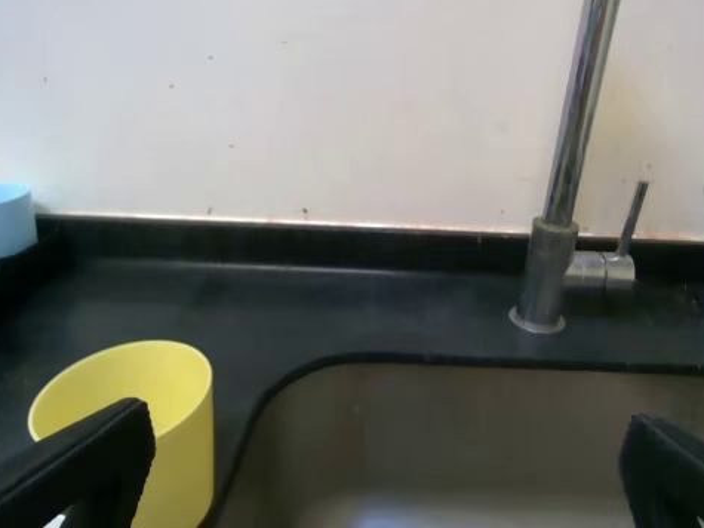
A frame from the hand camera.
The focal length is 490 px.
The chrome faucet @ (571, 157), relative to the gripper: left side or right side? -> right
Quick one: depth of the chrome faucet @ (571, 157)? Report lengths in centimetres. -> 36.3
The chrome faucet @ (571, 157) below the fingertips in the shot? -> no
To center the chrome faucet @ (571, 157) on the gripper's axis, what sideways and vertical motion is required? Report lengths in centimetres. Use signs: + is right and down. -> 12.9, 2.7
